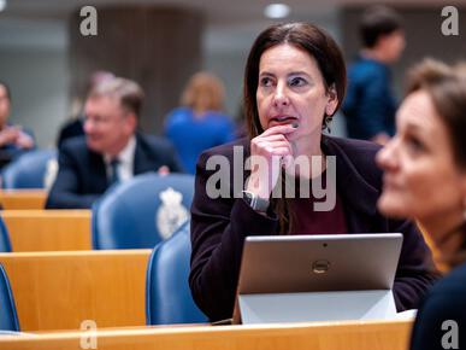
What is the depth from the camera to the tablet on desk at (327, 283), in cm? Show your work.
Edge pixels: (237, 281), (394, 277)
Actual size across the view ≈ 29.2 cm
Size in the image = sqrt((394 - 237)^2 + (281 - 277)^2) = 157 px
Focal length ≈ 1940 px
Distance = focal length * actual size / size in the image = 1940 * 29.2 / 157 = 360.8 cm
